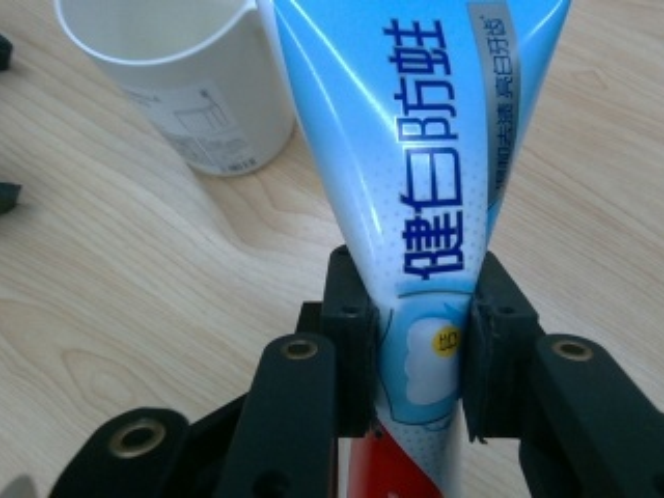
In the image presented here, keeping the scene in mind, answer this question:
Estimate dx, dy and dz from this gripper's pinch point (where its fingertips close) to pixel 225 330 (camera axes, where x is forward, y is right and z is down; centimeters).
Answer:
(11.7, -7.0, 3.4)

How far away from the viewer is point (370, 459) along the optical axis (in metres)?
0.092

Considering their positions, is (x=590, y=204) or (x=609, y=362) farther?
(x=590, y=204)

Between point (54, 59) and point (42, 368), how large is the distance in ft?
0.615

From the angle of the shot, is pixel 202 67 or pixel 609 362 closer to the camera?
pixel 609 362

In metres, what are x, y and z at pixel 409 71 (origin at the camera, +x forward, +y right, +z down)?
(0.072, 0.013, -0.029)

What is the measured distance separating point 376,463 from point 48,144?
0.271m

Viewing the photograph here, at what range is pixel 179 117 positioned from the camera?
0.621 feet

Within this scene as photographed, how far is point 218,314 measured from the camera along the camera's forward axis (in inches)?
9.12

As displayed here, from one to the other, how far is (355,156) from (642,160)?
0.762ft

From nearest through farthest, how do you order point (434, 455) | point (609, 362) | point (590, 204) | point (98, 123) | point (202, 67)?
1. point (609, 362)
2. point (434, 455)
3. point (202, 67)
4. point (590, 204)
5. point (98, 123)

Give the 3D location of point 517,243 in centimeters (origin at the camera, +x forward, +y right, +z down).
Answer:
(22.6, 9.6, -0.3)

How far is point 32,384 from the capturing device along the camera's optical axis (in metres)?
0.230

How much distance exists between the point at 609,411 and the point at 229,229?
0.213 m

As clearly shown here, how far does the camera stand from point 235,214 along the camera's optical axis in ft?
0.812

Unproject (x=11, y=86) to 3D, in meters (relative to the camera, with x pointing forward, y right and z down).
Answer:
(0.287, -0.193, -0.099)

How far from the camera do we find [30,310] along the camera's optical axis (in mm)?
242

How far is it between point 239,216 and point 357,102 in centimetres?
18.3

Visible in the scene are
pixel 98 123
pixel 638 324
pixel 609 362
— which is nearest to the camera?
pixel 609 362

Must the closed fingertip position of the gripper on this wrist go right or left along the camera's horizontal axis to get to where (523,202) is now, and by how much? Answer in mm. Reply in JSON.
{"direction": "right", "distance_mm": 84}

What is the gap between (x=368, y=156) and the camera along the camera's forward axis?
0.073 meters

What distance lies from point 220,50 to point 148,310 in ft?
0.443

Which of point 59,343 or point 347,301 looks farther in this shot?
point 59,343

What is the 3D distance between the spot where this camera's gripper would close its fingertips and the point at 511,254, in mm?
136

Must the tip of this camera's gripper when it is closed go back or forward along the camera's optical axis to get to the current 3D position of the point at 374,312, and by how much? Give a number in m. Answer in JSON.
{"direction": "back", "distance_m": 0.030}

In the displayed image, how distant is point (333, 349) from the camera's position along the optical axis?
0.072 meters

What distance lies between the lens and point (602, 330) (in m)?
0.209
